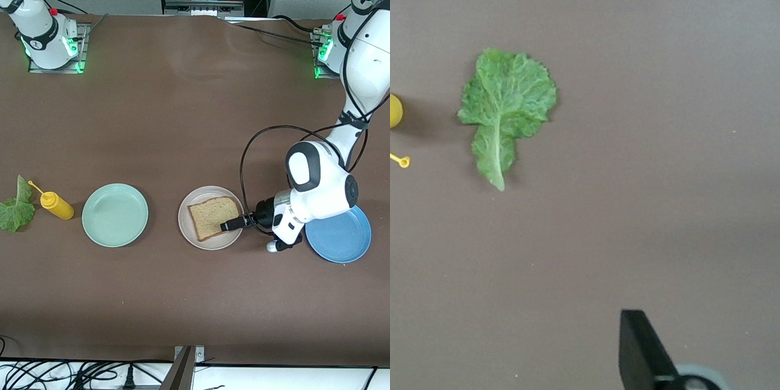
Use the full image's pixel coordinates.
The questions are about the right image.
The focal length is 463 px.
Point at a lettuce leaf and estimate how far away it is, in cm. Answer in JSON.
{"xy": [505, 110], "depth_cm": 57.1}
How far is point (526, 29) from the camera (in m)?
0.575
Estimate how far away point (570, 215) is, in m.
0.609
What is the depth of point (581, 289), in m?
0.623
